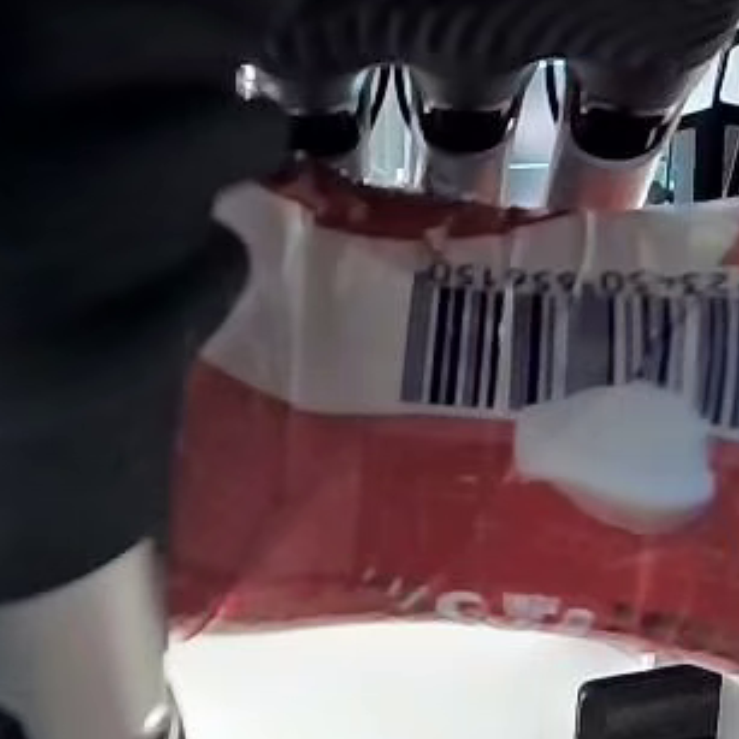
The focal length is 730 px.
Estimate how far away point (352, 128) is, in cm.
13.6
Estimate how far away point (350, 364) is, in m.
0.089
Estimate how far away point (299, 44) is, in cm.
8.7
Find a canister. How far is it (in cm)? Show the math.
Position in the image: (578, 473)
Opposite edges: (531, 628), (561, 212)
Span in pixels = √((561 − 531)² + (628 − 212)²) = 417 px
Actual span ≈ 5.2 cm
Depth = focal length × actual span / span in pixels = 730 × 5.2 / 417 = 9.1 cm
